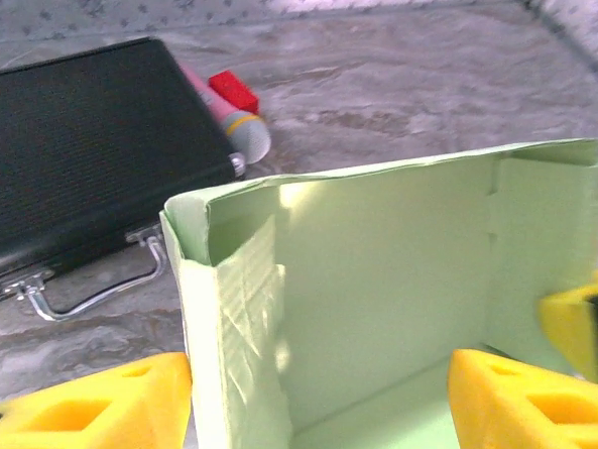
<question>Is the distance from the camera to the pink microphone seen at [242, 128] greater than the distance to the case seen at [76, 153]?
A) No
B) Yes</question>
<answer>B)</answer>
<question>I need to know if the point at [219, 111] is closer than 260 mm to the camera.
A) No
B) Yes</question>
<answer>A)</answer>
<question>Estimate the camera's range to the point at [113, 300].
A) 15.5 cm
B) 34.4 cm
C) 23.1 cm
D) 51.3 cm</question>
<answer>B)</answer>
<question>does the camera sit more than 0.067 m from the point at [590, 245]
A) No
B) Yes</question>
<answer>B)</answer>
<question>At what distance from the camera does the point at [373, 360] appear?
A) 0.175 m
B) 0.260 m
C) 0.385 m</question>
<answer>A)</answer>
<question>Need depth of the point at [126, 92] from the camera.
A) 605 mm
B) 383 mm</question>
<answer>B)</answer>
